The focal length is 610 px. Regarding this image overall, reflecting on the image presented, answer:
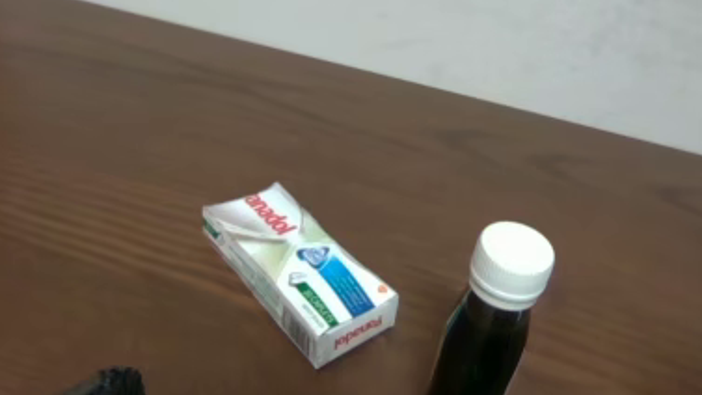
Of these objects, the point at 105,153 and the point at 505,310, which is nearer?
the point at 505,310

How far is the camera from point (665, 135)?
0.566 meters

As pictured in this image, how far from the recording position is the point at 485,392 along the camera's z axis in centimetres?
23.8

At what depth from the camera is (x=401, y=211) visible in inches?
16.68

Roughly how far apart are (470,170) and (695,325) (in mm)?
199

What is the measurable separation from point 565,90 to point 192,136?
34.8 centimetres

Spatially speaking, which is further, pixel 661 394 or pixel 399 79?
pixel 399 79

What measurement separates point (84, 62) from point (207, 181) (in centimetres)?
21.2

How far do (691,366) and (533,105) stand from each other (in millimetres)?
319

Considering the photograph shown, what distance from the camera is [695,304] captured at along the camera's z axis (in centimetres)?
37.9

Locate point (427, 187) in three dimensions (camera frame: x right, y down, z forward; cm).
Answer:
(5.9, -0.8, 45.5)

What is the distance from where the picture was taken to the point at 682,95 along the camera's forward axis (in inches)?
21.33

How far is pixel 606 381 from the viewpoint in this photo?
1.043ft

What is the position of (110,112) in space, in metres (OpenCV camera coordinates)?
(-0.182, -0.065, 0.484)

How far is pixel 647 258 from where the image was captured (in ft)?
1.362

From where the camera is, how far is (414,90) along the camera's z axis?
1.949 feet

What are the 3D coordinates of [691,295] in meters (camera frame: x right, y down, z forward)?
(0.230, 0.066, 0.385)

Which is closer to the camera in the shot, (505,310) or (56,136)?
(505,310)

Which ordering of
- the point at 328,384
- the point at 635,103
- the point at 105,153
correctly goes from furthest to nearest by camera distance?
the point at 635,103 > the point at 105,153 > the point at 328,384

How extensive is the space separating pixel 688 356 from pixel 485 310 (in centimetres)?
19.6

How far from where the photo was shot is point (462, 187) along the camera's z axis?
46.2 centimetres

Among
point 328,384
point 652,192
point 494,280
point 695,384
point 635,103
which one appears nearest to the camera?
point 494,280

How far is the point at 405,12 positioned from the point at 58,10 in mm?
348
